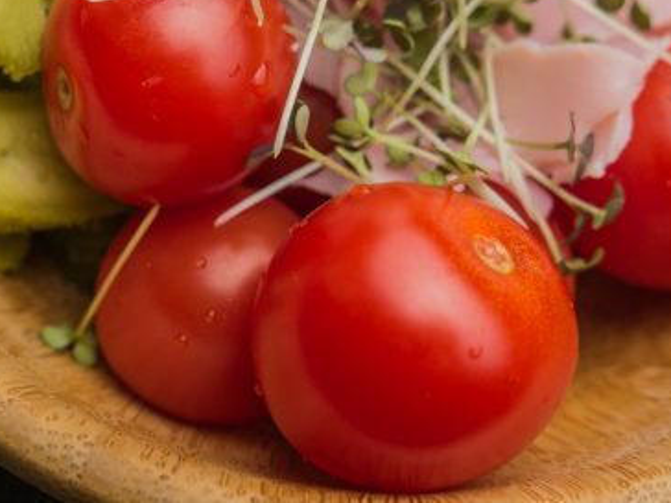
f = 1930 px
Question: what is distance of the red cherry tomato @ column 412, row 338 to the camera
Answer: It's 18.2 cm away.

Question: Report the depth value at the spot at pixel column 205, row 330.
Answer: Somewhere near 20.1 cm.

Question: Hey, which is nearer the camera, the spot at pixel column 37, row 321 or the spot at pixel column 375, row 373?
Answer: The spot at pixel column 375, row 373 is closest.

